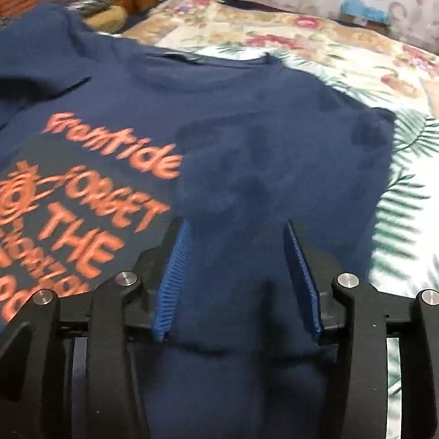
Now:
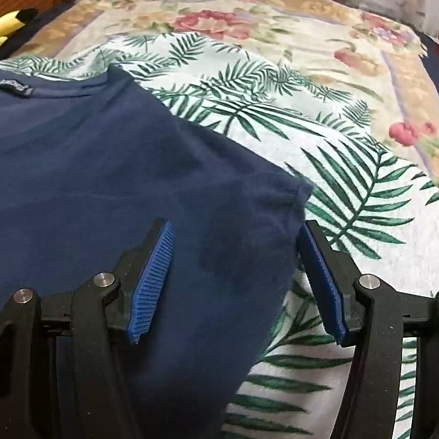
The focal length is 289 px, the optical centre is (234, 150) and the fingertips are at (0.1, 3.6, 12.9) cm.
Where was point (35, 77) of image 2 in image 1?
[197, 54]
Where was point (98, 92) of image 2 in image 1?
[263, 67]
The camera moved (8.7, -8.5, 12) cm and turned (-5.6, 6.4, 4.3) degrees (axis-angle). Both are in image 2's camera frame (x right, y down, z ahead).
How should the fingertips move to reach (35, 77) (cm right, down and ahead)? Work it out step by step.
In image 1: (197, 54)
Lens distortion: too large to triangulate
Depth ~ 21.0 cm
Right of the camera ~ -18.1 cm
Down from the camera ~ -6.6 cm
Offset = (right, down, depth) - fingertips = (-18.1, -6.6, 21.0) - (0.1, 3.6, 12.9) = (-18.2, -10.2, 8.1) cm
Between the fingers? no
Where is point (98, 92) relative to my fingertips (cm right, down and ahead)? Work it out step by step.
In image 1: (263, 67)
Lens distortion: too large to triangulate
Depth ~ 18.9 cm
Right of the camera ~ -9.9 cm
Down from the camera ~ -4.2 cm
Offset = (right, down, depth) - fingertips = (-9.9, -4.2, 18.9) - (0.1, 3.6, 12.9) = (-10.0, -7.8, 6.0) cm
Between the fingers? no
